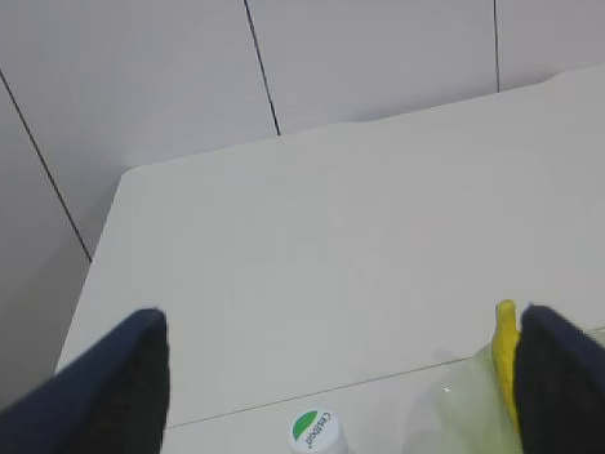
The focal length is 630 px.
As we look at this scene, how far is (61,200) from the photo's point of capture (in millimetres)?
1149

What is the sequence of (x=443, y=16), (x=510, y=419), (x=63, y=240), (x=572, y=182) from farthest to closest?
(x=63, y=240) > (x=443, y=16) > (x=572, y=182) > (x=510, y=419)

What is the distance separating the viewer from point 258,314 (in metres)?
0.741

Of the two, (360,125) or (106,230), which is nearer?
(106,230)

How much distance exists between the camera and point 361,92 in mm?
1081

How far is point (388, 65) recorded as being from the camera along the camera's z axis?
105.8cm

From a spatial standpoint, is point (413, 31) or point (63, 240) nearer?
point (413, 31)

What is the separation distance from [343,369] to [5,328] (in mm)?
895

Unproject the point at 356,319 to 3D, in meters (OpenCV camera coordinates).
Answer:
(0.060, 0.101, 0.702)

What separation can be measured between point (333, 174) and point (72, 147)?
45.7 centimetres

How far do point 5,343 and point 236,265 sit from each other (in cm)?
72.2

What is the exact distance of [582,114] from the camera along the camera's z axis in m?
0.970

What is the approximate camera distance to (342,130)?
3.563 ft

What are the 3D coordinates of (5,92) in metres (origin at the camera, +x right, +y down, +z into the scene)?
(-0.471, -0.216, 1.027)

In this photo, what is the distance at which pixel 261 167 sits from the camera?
1034mm

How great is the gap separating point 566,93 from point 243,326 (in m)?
0.681

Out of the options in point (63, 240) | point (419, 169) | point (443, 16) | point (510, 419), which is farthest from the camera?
point (63, 240)

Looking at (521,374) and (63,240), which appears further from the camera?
(63,240)

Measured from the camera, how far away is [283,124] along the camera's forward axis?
3.609 ft

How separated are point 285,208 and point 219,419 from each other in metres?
0.361

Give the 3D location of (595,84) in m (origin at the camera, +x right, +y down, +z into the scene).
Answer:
(0.495, -0.241, 1.047)

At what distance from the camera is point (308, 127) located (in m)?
1.108

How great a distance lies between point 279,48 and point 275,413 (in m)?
0.616
